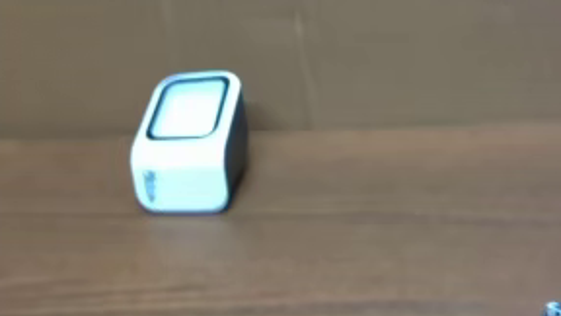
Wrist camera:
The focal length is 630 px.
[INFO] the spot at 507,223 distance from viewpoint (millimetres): 495
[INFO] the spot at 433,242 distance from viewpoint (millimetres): 486
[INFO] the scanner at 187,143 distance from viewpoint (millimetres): 556
